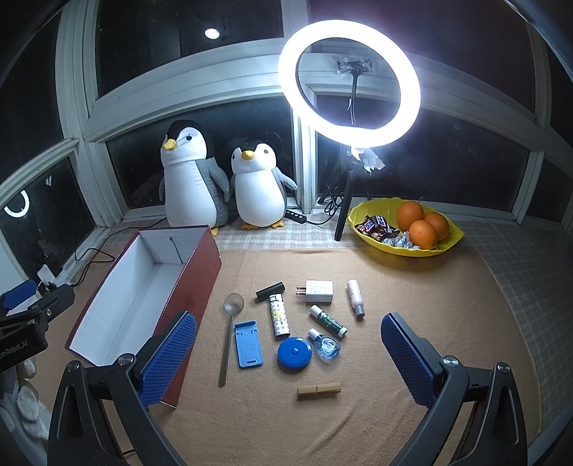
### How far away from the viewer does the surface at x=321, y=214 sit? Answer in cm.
59.3 centimetres

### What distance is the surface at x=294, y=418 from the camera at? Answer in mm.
231 millimetres

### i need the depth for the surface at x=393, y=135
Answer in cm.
32.6 centimetres

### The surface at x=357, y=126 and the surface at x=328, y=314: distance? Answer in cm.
35.4 centimetres

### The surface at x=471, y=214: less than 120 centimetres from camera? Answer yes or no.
yes

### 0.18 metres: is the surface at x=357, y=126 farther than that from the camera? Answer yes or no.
yes

